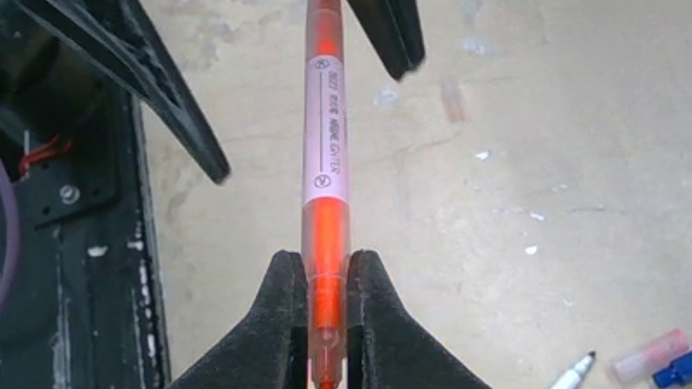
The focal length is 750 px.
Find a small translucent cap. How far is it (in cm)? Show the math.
Pixel: (666, 346)
Opposite edges: (612, 376), (686, 339)
Span in the image = sqrt((686 - 612)**2 + (376 - 339)**2) = 83 px
True span ~ 4.2 cm
Distance = focal length * true span / span in the image = 750 * 4.2 / 83 = 38.0 cm
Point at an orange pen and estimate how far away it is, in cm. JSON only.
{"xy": [326, 123], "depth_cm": 16.5}
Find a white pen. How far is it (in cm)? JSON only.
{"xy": [570, 381], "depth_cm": 38.8}
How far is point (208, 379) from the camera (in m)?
0.08
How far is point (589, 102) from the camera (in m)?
0.47
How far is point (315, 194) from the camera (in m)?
0.15
